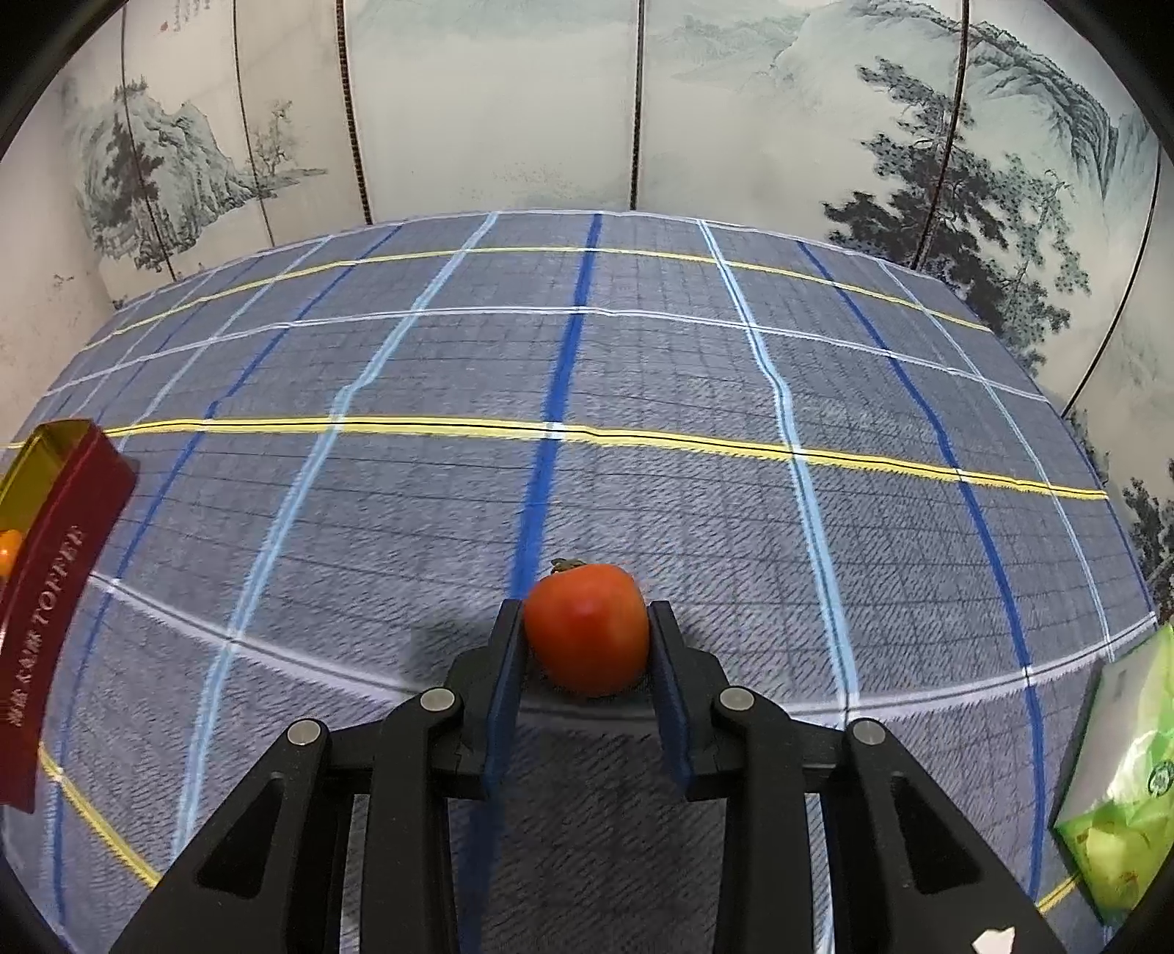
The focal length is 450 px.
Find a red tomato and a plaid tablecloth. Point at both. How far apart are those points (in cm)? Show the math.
Red tomato: at (588, 628), depth ~ 9.9 cm
Plaid tablecloth: at (441, 514), depth ~ 15.7 cm
Gap in the image plane ~ 5.7 cm
Depth gap = 15.7 - 9.9 = 5.8 cm
Total distance = sqrt(gap in the image plane**2 + depth gap**2) = sqrt(5.7**2 + 5.8**2) = 8.1 cm
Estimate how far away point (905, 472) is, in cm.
17.3
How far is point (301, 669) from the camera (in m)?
0.12
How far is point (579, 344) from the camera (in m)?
0.23
